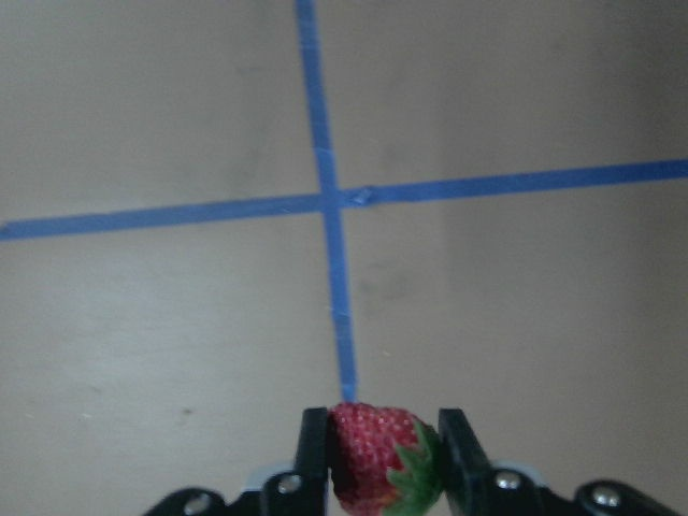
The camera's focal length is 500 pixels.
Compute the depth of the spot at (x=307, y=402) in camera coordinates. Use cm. 27.8cm
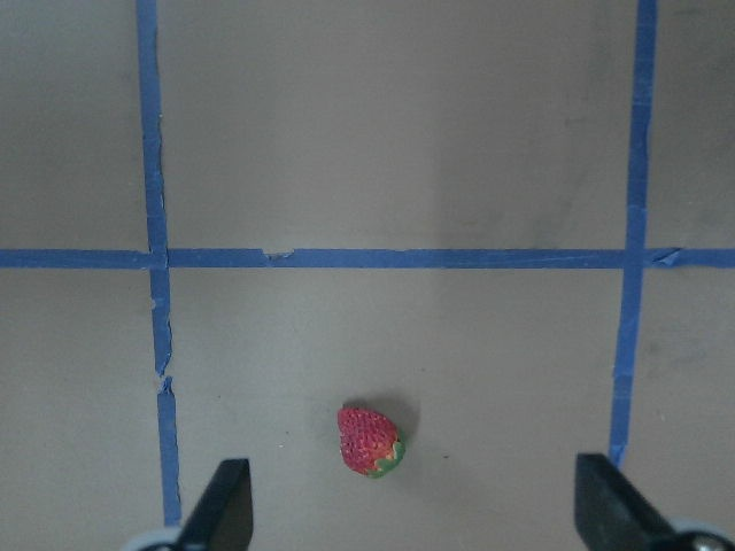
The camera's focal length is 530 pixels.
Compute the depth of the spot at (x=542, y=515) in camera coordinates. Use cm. 29.4cm
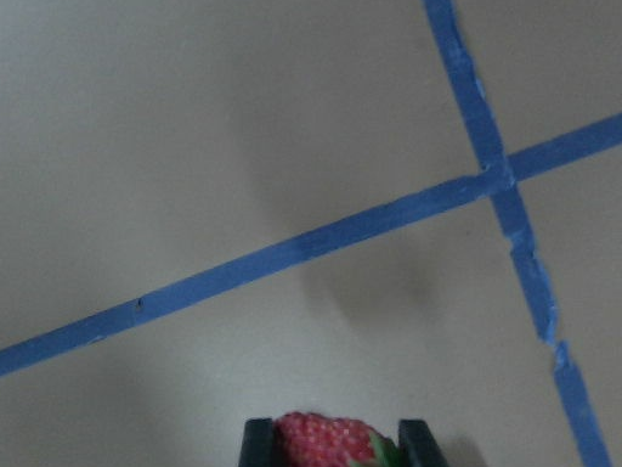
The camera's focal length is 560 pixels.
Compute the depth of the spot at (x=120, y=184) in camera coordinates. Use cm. 20.5cm
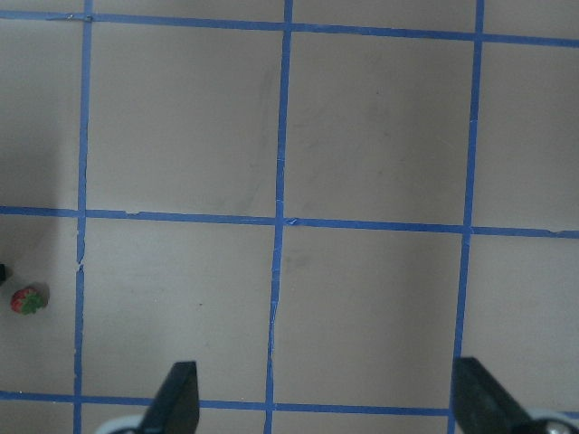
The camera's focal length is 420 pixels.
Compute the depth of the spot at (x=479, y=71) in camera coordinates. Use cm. 51.9cm
